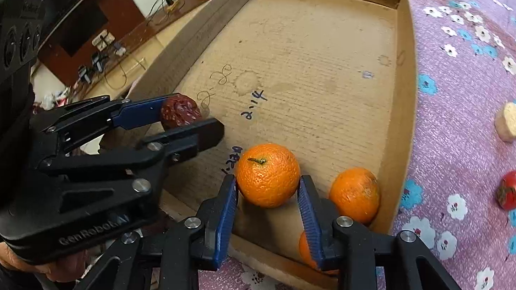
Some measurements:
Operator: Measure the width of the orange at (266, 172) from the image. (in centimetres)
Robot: Approx. 3.4 centimetres
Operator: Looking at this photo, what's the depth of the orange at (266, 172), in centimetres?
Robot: Approx. 10.8 centimetres
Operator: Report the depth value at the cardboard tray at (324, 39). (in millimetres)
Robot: Approx. 198 millimetres
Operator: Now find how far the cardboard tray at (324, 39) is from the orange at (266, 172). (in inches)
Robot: Approx. 5.9 inches
